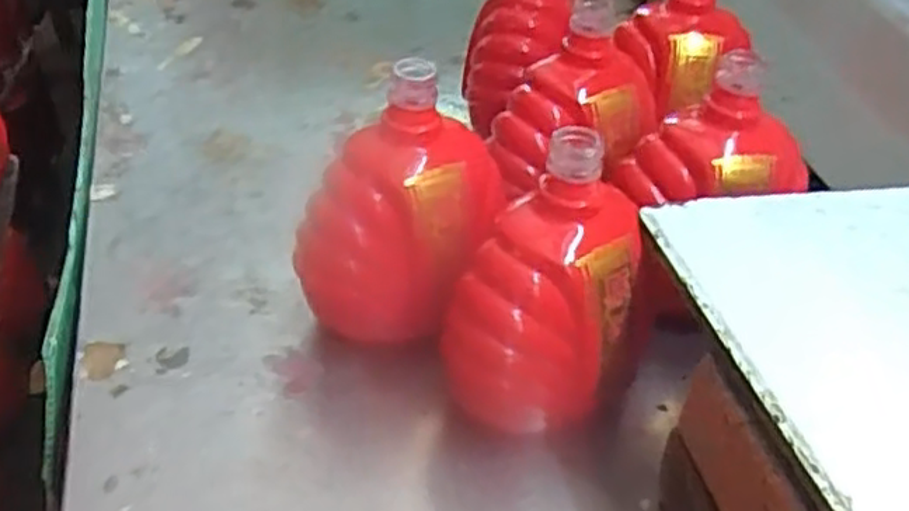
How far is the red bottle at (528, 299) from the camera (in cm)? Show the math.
Endpoints: (621, 192), (476, 420)
Actual span ~ 14.6 cm
Apparent span = sqrt((621 - 476)**2 + (420 - 192)**2) = 270 px
Focal length ~ 900 px
Distance = focal length * actual span / apparent span = 900 * 14.6 / 270 = 48.7 cm
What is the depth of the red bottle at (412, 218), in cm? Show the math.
Endpoints: (436, 66), (307, 301)
Actual span ~ 15.6 cm
Apparent span = sqrt((436 - 307)**2 + (301 - 66)**2) = 268 px
Distance = focal length * actual span / apparent span = 900 * 15.6 / 268 = 52.4 cm
